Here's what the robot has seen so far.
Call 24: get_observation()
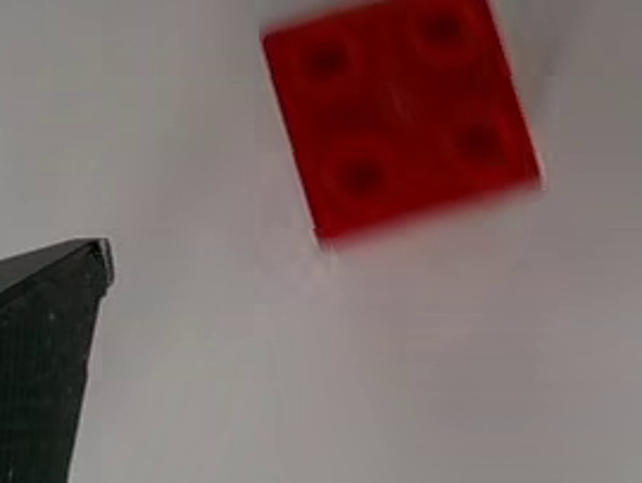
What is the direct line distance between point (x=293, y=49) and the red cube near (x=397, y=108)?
0.017 m

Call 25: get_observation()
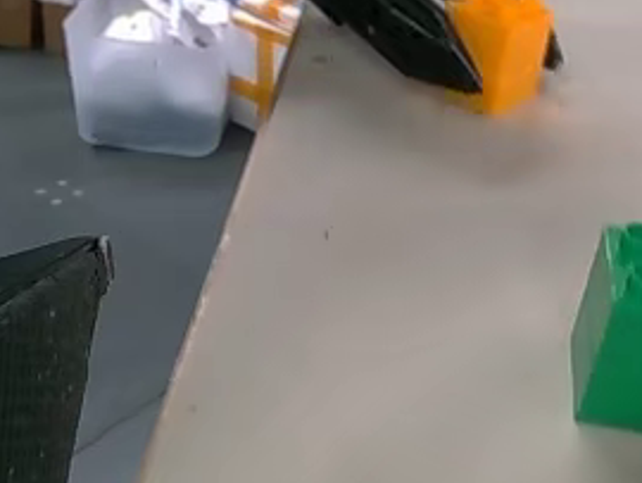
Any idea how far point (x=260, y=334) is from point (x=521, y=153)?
0.137 m

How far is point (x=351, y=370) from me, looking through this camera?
0.237 m

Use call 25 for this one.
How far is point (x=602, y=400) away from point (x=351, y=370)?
0.062 m

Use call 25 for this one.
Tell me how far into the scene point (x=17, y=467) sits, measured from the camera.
0.079 m

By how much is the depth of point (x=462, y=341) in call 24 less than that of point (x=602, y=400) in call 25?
0.069 m

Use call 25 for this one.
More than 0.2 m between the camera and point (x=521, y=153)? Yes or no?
Yes

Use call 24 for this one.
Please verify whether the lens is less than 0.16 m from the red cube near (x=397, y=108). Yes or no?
Yes

